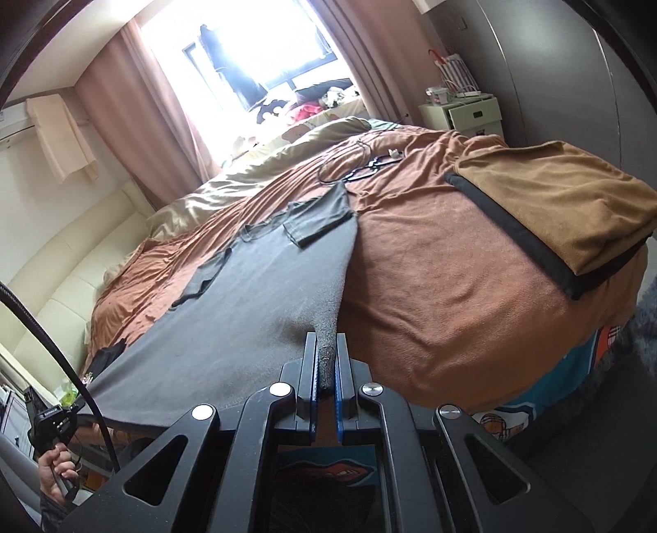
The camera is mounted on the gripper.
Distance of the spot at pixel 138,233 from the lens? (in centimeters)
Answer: It's about 165.2 centimeters away.
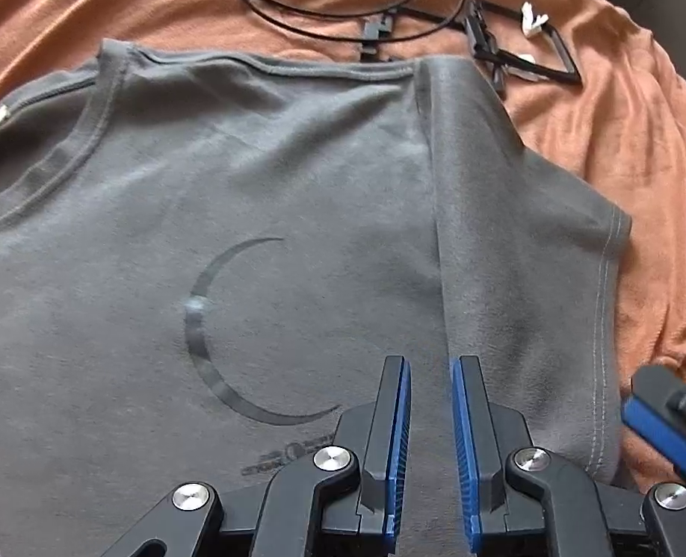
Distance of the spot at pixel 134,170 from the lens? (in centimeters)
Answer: It's about 22.7 centimeters away.
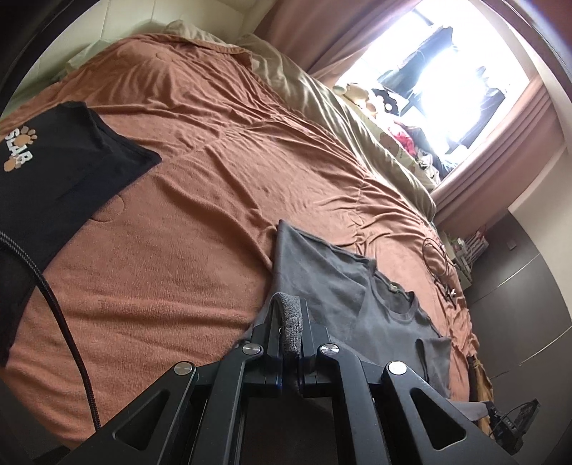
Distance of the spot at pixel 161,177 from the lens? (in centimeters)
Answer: It's about 27.0 centimeters away.
